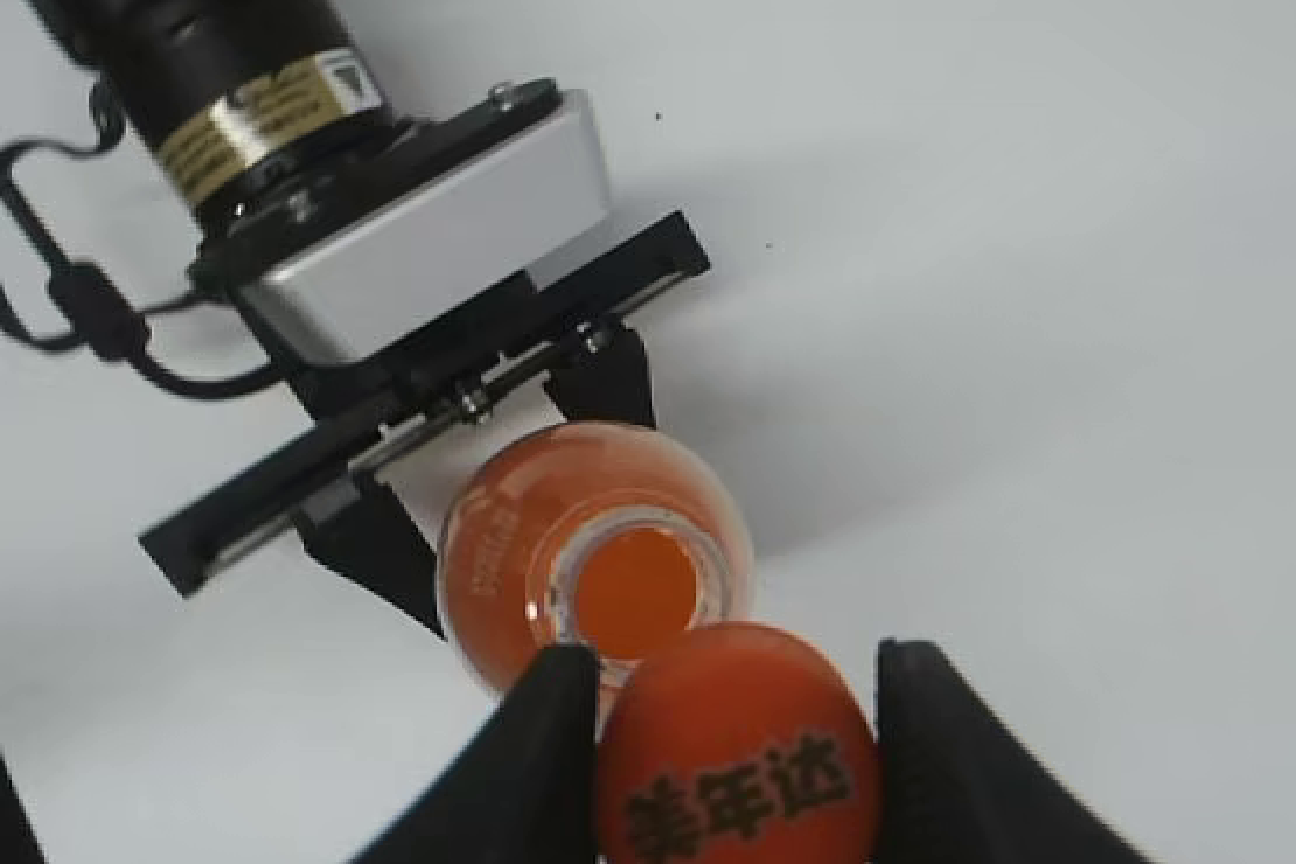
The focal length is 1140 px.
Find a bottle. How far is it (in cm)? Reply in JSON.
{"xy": [594, 535], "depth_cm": 17.4}
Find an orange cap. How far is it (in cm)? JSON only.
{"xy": [739, 776], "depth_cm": 10.8}
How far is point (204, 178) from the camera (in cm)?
26.8
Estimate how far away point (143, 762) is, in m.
0.365
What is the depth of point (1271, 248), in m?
0.454
